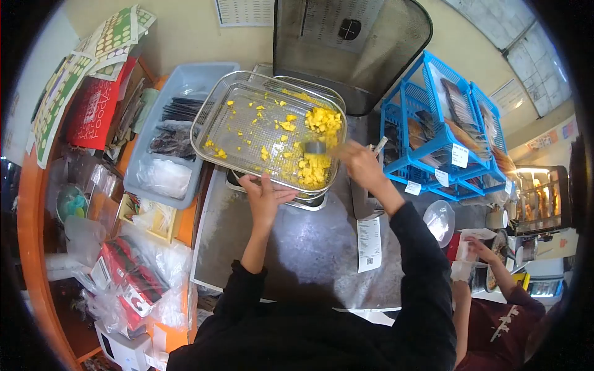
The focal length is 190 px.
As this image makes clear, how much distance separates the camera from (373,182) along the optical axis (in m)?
0.364

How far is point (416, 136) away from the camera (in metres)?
0.444

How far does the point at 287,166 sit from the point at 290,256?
25.1cm

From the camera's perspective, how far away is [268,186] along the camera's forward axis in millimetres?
390

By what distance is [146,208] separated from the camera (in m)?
0.462

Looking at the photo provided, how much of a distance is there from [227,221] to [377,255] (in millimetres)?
457

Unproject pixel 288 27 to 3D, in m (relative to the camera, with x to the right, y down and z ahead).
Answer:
(-0.013, -0.491, 0.449)

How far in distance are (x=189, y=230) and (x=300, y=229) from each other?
1.109 feet

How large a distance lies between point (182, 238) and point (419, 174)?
2.669 feet

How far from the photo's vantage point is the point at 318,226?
0.536 m

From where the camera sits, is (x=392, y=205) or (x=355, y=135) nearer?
(x=392, y=205)

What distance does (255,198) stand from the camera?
1.222ft

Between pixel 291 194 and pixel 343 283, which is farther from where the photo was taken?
pixel 343 283

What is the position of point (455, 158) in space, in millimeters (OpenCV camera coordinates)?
(311, -50, 264)

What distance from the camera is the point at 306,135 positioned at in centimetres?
52.0

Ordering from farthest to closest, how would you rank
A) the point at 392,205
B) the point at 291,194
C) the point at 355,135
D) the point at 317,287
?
1. the point at 355,135
2. the point at 317,287
3. the point at 291,194
4. the point at 392,205

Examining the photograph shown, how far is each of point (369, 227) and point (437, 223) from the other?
0.281 meters

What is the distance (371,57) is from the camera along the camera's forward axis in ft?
1.676

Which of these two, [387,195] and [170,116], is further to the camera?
[170,116]

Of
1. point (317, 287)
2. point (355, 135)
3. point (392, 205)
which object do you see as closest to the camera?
point (392, 205)

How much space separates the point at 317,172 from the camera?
0.476 m

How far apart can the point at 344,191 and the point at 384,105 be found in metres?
0.349

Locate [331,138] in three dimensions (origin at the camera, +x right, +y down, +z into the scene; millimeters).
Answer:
(108, -126, 513)
